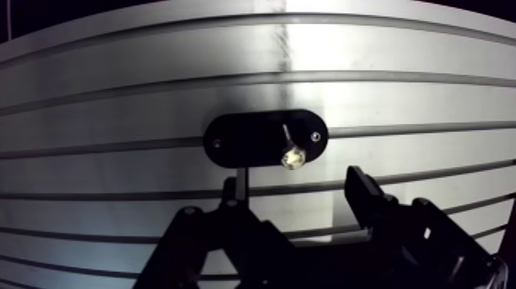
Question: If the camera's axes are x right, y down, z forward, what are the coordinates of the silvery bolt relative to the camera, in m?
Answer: 0.030, 0.003, 0.199

